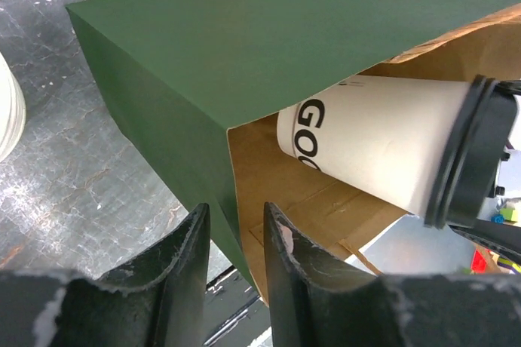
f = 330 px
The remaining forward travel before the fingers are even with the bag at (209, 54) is 2.3 inches.
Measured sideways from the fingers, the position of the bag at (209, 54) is 0.5 inches left.
